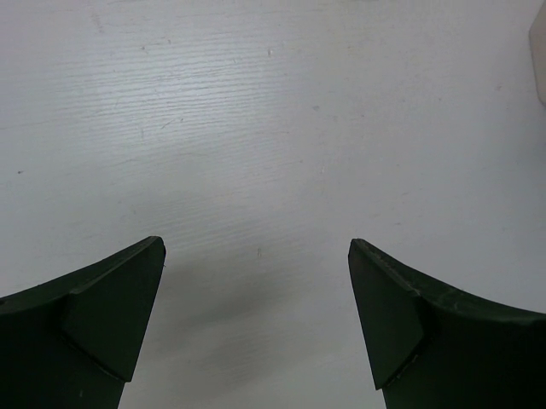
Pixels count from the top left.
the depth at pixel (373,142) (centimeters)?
27.6
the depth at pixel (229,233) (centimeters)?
25.3
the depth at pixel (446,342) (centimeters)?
6.8
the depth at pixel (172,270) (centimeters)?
24.5
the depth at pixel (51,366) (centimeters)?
7.5
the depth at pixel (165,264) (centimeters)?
24.4
